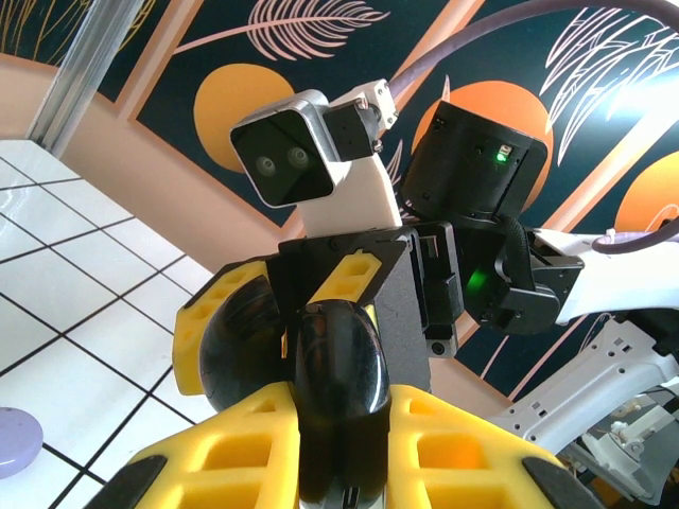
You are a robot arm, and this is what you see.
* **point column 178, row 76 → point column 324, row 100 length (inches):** 24.2
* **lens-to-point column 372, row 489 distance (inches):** 3.1
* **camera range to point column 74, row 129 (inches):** 28.1
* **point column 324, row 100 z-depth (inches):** 7.0
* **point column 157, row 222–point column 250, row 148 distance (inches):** 24.8
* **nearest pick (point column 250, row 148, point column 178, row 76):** point column 250, row 148
